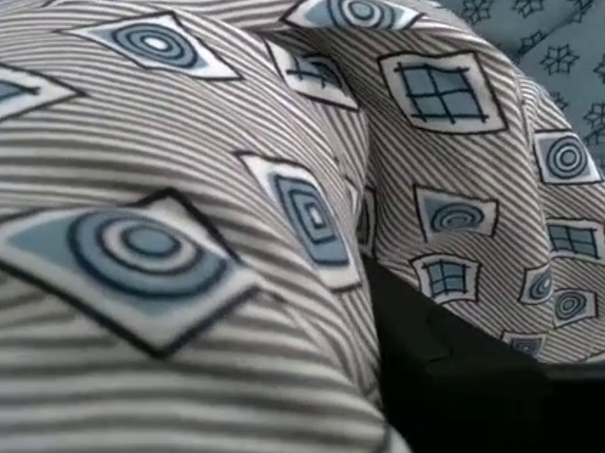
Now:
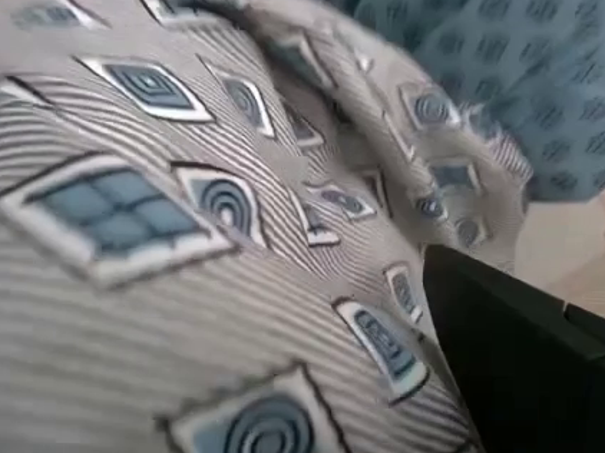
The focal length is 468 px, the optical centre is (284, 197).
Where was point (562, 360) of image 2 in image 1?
on the gripper
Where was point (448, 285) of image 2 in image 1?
on the gripper
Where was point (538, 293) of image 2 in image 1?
on the gripper
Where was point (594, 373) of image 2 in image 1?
on the gripper
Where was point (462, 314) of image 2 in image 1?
on the gripper
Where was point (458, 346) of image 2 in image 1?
on the gripper
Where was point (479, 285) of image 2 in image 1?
on the gripper
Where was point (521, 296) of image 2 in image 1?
on the gripper
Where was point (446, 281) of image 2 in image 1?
on the gripper
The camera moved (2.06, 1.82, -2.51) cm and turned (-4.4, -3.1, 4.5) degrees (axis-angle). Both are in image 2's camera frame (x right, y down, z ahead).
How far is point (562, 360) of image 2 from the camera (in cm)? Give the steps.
In image 1: it moves with the camera, so can't triangulate
Estimated depth ~ 6.3 cm
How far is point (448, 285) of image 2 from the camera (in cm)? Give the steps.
In image 1: it moves with the camera, so can't triangulate
Estimated depth ~ 9.5 cm
